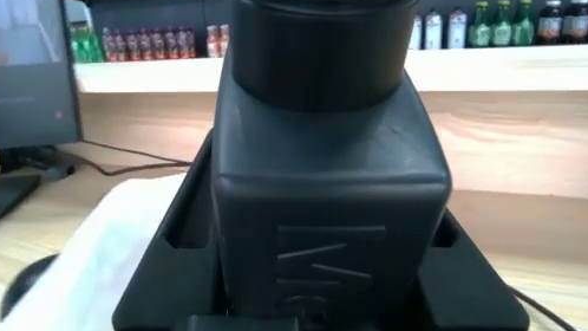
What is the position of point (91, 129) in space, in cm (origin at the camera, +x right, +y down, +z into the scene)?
(-33.0, -5.8, 60.4)

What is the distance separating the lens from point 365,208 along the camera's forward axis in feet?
0.189

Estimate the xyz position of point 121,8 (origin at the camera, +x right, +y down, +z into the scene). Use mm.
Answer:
(-880, -793, 1868)

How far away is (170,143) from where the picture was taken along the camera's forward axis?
58.0 centimetres

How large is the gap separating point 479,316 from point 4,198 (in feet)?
2.026

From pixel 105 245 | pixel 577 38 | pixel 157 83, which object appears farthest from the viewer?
pixel 577 38

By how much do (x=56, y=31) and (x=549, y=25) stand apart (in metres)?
1.660

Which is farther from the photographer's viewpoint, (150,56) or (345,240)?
(150,56)

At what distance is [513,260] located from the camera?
37.4 centimetres

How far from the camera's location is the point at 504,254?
0.382 metres

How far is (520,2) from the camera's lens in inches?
61.77

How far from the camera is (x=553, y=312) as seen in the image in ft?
1.052

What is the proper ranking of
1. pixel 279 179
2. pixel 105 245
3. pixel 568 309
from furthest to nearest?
1. pixel 568 309
2. pixel 105 245
3. pixel 279 179

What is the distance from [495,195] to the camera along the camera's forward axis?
1.566 feet

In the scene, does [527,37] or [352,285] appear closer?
[352,285]

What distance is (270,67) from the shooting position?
0.061 m

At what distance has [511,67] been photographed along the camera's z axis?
0.333 m

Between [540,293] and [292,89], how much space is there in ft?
1.190

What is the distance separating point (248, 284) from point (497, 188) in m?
0.485

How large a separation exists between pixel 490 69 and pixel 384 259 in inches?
12.70

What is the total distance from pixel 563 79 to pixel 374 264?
33.9 centimetres

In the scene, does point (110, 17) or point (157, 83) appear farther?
point (110, 17)

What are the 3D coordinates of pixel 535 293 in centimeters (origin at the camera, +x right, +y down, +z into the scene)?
(19.9, 10.6, 33.8)
